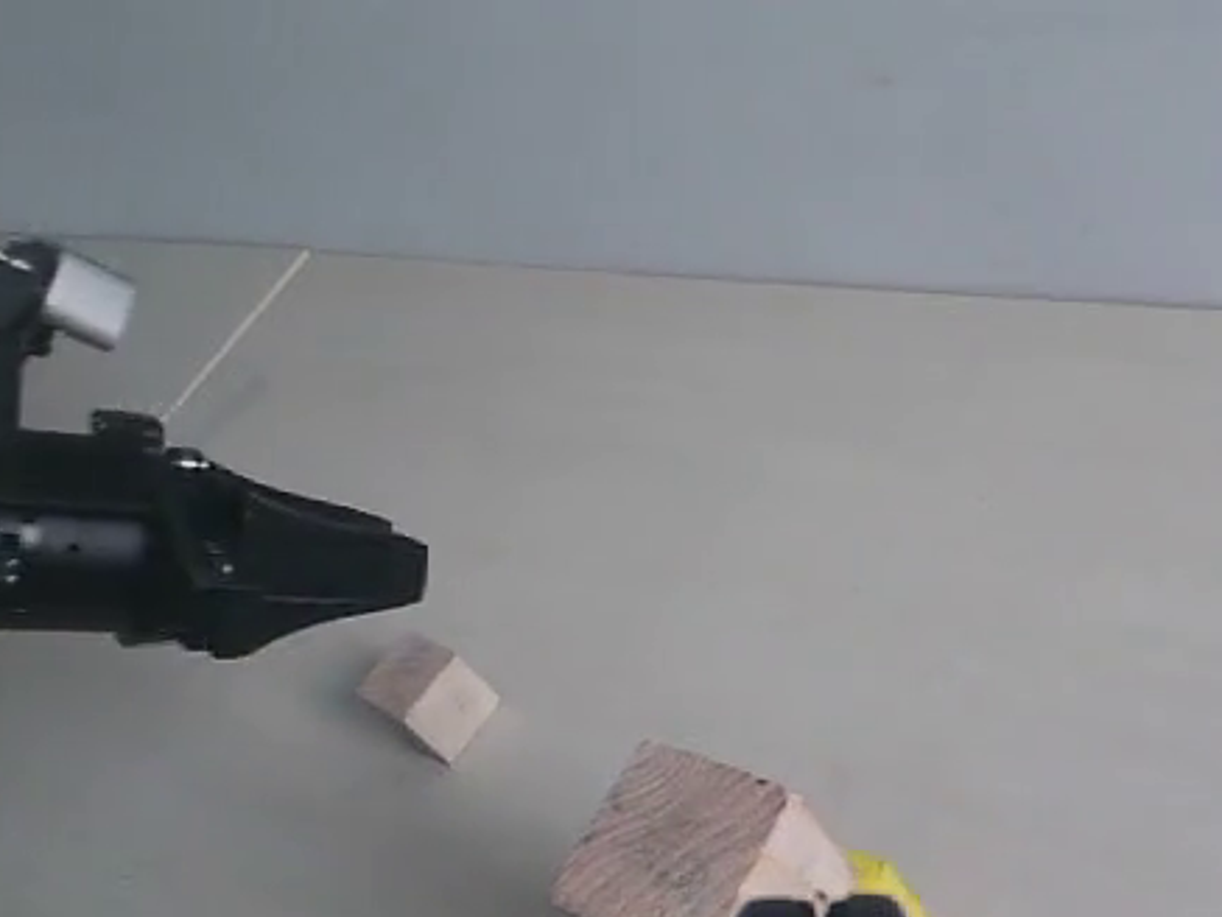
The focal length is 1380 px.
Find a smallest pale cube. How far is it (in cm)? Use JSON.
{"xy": [420, 683], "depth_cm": 63.4}
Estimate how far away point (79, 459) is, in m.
0.45
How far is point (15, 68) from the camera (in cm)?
100.2
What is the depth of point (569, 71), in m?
0.72
